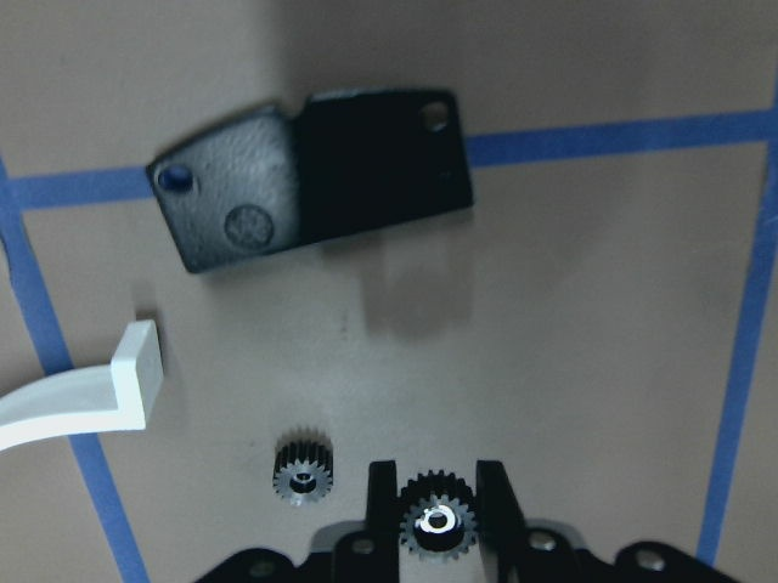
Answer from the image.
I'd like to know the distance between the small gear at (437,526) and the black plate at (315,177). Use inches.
4.0in.
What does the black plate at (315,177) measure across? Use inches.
1.4in.
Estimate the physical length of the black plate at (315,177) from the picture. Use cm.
8.7cm.
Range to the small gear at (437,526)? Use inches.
6.1in.
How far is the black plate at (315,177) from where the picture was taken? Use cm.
15.7cm.
